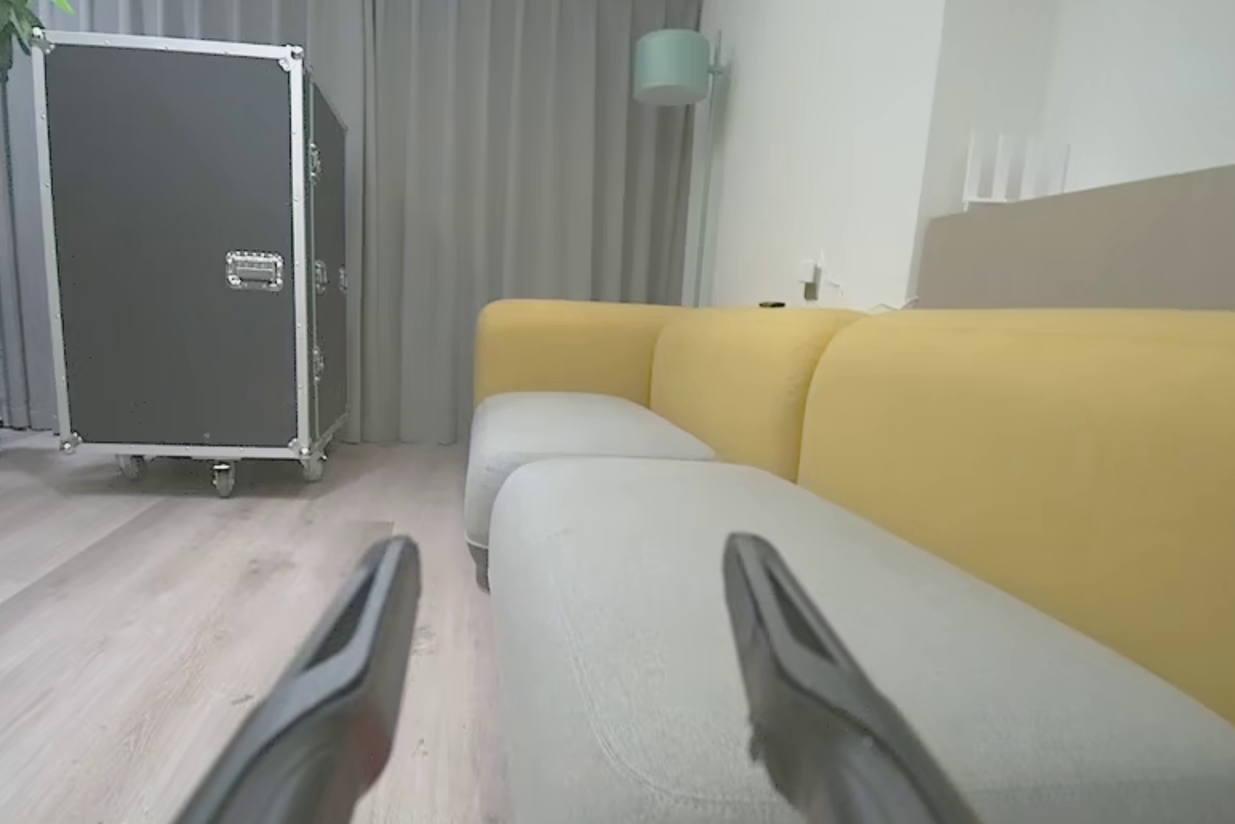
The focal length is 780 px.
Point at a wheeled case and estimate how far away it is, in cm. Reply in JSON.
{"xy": [191, 130], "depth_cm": 217.3}
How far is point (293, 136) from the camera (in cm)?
221.4
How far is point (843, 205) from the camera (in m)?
2.08
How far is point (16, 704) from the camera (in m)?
1.18
